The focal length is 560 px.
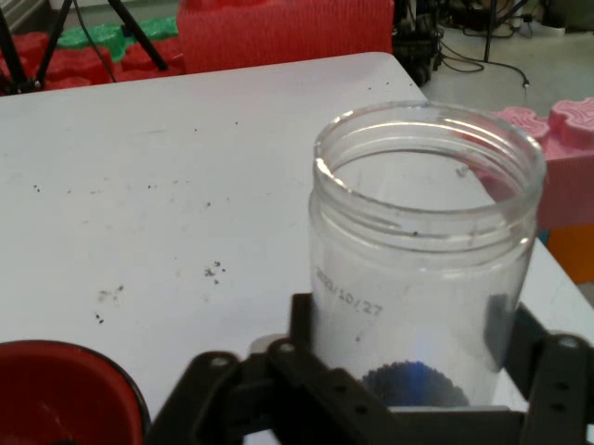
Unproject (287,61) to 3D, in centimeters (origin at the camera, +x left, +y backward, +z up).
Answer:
(1.4, -80.8, 23.2)

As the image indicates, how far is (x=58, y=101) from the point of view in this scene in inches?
27.76

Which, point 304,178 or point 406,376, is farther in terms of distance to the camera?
point 304,178

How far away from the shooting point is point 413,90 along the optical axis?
2.099ft

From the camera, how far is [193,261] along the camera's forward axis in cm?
41.7

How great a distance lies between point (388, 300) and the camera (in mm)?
141

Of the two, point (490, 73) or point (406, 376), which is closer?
point (406, 376)

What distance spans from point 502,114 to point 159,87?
61.5cm

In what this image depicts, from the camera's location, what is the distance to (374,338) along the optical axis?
0.148m

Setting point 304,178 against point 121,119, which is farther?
point 121,119

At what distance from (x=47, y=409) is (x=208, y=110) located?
43.0 centimetres

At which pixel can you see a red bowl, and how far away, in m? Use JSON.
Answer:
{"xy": [59, 389], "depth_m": 0.272}

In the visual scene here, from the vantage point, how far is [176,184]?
1.683 feet

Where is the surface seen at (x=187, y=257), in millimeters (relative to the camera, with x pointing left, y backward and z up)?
(83, -422, -26)

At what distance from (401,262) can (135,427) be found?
15.2cm

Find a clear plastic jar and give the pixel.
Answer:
[423,250]

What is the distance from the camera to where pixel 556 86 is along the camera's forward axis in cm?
191.8

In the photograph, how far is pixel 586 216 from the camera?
104.1 centimetres

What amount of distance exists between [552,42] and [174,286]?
2278 mm
